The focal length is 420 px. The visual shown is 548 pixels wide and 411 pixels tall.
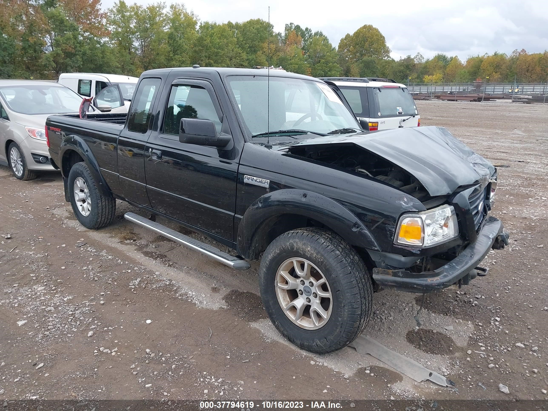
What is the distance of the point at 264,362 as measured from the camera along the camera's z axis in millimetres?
3029

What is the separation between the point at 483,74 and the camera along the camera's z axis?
7450 cm

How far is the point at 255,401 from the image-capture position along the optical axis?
8.75 ft

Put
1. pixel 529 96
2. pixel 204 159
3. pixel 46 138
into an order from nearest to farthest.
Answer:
1. pixel 204 159
2. pixel 46 138
3. pixel 529 96

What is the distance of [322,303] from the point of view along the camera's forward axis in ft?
10.4

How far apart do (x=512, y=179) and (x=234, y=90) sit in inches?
275

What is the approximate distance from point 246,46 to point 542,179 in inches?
1638

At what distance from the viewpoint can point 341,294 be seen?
2.80m

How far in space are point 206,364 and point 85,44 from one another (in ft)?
111

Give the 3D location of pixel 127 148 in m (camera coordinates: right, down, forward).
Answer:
(-1.57, -0.61, 4.45)

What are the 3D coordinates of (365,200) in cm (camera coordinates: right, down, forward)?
(59, -3, 270)

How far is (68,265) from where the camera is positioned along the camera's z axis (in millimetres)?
4539

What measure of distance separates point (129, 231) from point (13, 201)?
8.62ft

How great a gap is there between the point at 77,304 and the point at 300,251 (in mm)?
2197

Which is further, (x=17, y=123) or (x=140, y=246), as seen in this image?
(x=17, y=123)

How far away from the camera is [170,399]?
8.79ft

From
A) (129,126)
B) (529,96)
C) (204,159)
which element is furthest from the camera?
(529,96)

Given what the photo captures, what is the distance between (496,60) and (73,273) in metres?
84.6

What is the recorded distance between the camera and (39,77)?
29.0 meters

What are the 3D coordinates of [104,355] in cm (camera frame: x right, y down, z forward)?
(-126, 111, 310)

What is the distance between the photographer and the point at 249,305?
379 centimetres

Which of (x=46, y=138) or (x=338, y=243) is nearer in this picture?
(x=338, y=243)

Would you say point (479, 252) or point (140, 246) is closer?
point (479, 252)
